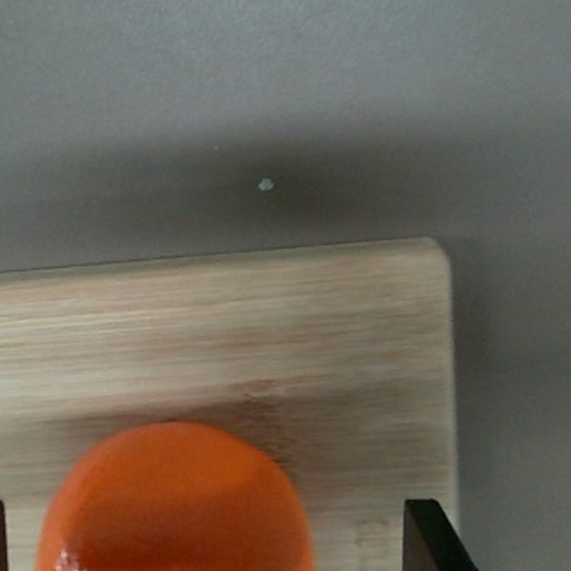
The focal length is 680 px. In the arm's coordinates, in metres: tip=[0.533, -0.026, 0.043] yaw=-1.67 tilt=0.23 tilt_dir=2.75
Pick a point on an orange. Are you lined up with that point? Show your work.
Orange: pixel (176, 561)
Spot straight below the gripper: (206, 515)
Offset right in the image ≈ -0.005 m
Offset up in the image ≈ 0.000 m
Image right, in the arm's axes = (cos(yaw), sin(yaw)) = (cos(-1.67), sin(-1.67)) = (-0.099, -0.995)
Image up, in the arm's axes = (-sin(yaw), cos(yaw)) = (0.995, -0.099)
Move = offset right · image right + offset up · image up = -0.005 · (-0.099, -0.995) + 0.000 · (0.995, -0.099) = (0.000, 0.005) m
New position = tip + move = (0.533, -0.026) + (0.000, 0.005) = (0.533, -0.021) m
Distance to move = √(0.000² + 0.005²) = 0.005 m
Lined up (within 0.02 m)? 0.005 < 0.02, so yes
